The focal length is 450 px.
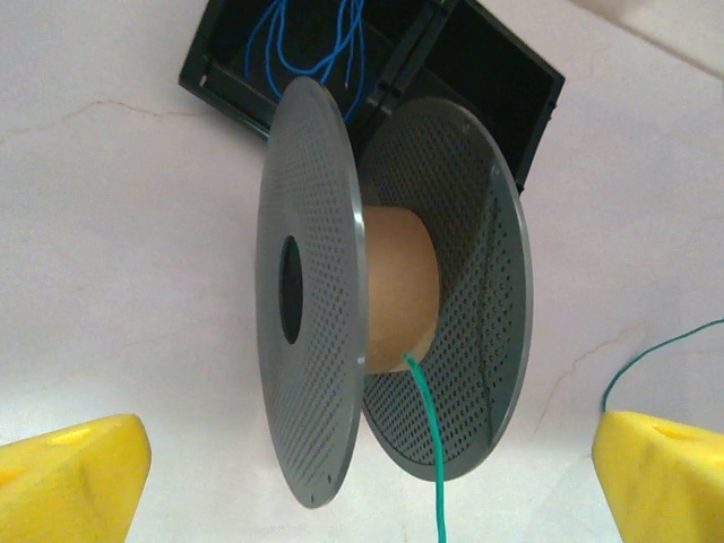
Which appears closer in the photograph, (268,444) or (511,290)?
(511,290)

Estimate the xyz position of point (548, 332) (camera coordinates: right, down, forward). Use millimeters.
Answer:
(171, 56, 409)

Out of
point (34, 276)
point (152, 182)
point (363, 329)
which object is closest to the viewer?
point (363, 329)

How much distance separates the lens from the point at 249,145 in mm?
336

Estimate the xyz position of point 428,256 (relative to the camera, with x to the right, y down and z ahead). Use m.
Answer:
(0.030, -0.007, 0.202)

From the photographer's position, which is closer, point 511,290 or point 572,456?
point 511,290

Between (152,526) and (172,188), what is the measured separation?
8.52 inches

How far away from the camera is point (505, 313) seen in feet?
0.55

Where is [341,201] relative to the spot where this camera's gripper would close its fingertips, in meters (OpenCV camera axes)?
(-0.008, -0.057, 0.049)

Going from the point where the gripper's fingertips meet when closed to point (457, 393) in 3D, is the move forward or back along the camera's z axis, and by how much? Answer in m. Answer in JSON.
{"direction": "forward", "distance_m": 0.096}

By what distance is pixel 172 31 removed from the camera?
0.33 m

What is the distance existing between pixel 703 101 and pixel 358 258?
2.215ft

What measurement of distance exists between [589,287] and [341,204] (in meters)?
0.38

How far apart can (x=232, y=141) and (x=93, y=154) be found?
0.303 feet

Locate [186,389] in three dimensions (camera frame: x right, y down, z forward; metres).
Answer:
(-0.115, 0.077, 0.288)

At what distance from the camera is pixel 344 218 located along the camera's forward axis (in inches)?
5.51

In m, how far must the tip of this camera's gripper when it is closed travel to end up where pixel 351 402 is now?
0.04

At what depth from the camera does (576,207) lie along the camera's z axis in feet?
1.49

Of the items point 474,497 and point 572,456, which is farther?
point 572,456

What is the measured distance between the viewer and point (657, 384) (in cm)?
45.1

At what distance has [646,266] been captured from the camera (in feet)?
1.57

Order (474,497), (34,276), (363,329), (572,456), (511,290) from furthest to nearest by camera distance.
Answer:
(572,456) > (474,497) > (34,276) > (511,290) > (363,329)

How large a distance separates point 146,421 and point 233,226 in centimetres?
14.0

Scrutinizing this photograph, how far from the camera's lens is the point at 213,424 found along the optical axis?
290 millimetres

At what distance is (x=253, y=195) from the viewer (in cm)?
33.0

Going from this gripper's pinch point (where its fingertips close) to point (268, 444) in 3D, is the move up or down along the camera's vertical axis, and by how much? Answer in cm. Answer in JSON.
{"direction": "down", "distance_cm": 8.2}

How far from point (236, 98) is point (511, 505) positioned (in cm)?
37.7
